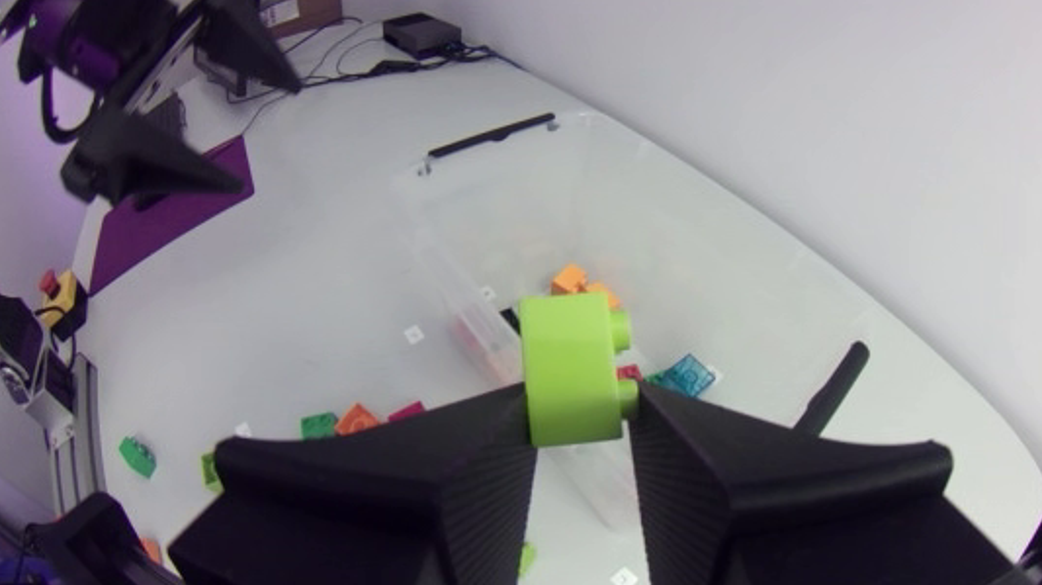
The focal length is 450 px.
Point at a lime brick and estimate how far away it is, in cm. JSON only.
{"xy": [571, 366], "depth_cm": 9.2}
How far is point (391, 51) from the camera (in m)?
0.90
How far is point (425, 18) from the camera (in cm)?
94.7
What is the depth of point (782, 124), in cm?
51.4
